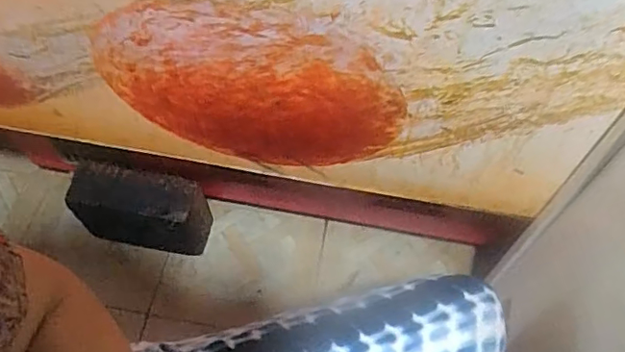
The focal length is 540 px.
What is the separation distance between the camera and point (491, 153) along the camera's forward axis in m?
0.610

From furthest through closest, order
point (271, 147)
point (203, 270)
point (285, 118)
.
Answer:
point (203, 270) → point (271, 147) → point (285, 118)

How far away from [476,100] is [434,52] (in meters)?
0.078

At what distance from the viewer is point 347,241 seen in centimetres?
114.4

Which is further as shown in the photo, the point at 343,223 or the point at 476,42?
the point at 343,223

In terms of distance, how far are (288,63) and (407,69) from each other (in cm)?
11.9

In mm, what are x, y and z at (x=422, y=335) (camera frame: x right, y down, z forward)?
(98, 141, 478)

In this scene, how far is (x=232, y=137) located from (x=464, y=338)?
37.3 centimetres

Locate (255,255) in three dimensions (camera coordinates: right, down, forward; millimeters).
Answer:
(-119, 165, 1117)

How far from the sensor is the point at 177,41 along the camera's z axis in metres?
0.553

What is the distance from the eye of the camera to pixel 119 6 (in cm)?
52.9

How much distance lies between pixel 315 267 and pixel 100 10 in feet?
2.355

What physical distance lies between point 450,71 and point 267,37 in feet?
0.583

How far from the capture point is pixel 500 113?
54.7cm

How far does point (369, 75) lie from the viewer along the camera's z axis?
537mm

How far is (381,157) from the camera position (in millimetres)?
659

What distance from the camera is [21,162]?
3.968 feet

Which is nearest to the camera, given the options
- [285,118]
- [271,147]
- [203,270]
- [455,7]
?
[455,7]

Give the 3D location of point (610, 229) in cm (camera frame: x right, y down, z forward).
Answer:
(29.0, 5.2, 52.5)

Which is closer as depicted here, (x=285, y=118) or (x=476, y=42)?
(x=476, y=42)

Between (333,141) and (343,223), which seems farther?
(343,223)

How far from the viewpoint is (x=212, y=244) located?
113.6 cm

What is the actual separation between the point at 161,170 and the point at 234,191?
0.145 meters
